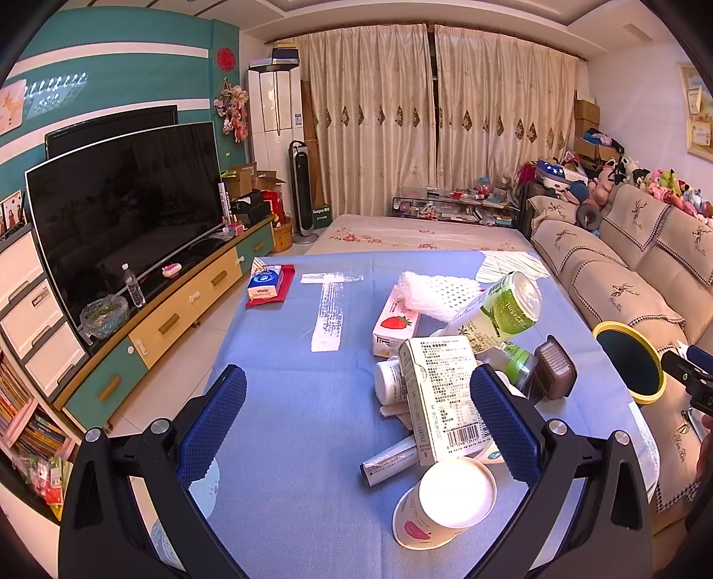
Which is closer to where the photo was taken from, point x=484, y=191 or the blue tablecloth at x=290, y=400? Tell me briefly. It's the blue tablecloth at x=290, y=400.
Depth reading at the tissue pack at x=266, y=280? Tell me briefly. I'd say 469 millimetres.
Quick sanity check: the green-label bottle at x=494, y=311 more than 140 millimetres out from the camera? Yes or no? yes
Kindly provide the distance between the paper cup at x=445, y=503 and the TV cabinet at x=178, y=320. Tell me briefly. Estimated: 1575 millimetres.
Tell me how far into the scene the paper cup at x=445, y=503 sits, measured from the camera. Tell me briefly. 128 millimetres or so.
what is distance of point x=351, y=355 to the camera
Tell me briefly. 357 millimetres, roughly.
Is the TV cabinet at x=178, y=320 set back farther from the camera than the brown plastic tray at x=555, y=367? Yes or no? yes
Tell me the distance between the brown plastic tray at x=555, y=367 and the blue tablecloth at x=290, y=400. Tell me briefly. They're about 309 millimetres apart.
